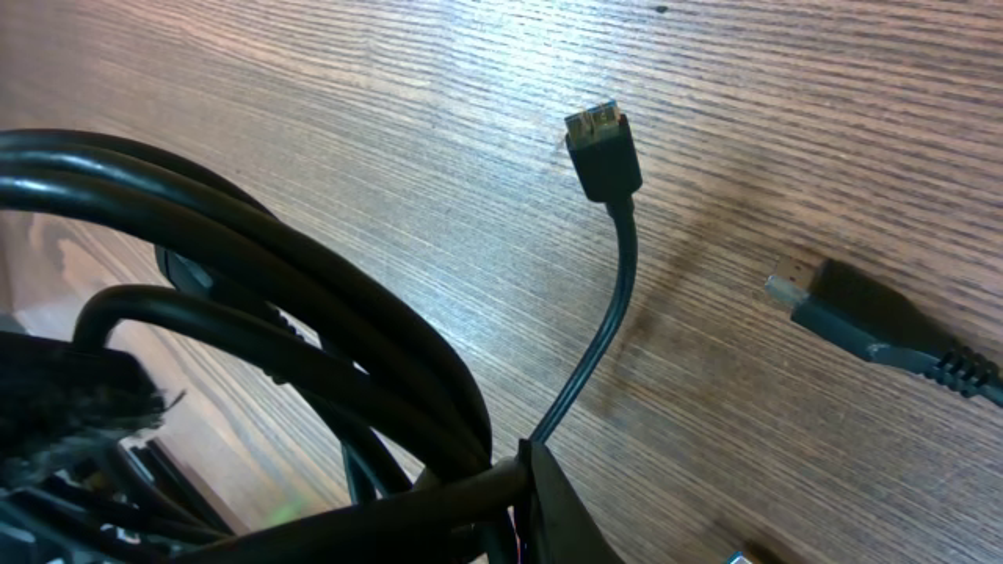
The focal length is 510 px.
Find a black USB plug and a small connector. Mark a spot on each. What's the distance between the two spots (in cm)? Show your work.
Black USB plug: pixel (848, 307), depth ≈ 12.9 cm
Small connector: pixel (601, 140), depth ≈ 11.5 cm
Gap across the image ≈ 7.7 cm
Depth gap = 12.9 − 11.5 = 1.4 cm
Total distance = √(gap across the image² + depth gap²) = √(7.7² + 1.4²) = 7.8 cm
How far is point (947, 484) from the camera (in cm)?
13.3
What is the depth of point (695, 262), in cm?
15.9
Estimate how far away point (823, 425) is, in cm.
14.7
